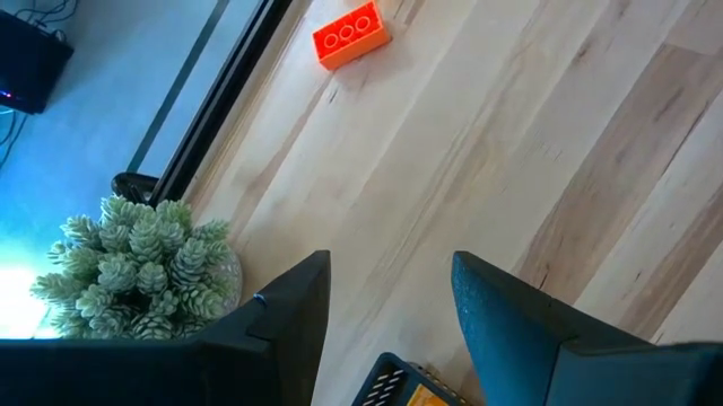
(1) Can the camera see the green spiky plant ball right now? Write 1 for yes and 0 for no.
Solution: 1
